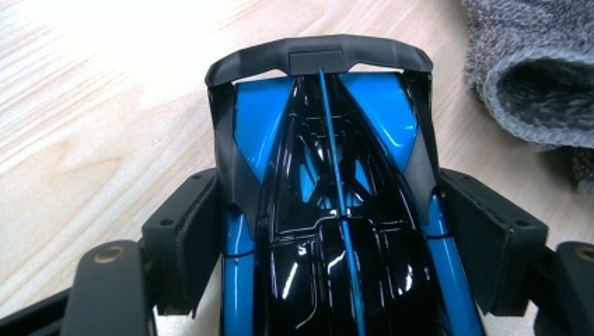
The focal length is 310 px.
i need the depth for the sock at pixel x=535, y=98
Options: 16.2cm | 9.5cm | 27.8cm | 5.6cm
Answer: 9.5cm
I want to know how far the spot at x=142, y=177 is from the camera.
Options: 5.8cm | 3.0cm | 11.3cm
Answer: 11.3cm
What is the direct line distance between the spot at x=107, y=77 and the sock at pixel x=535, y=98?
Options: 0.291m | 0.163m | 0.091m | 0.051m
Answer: 0.163m
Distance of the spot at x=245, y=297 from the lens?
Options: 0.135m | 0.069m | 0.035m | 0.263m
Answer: 0.069m
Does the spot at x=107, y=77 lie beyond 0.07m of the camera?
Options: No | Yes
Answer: Yes
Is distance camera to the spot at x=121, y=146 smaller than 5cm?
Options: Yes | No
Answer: No
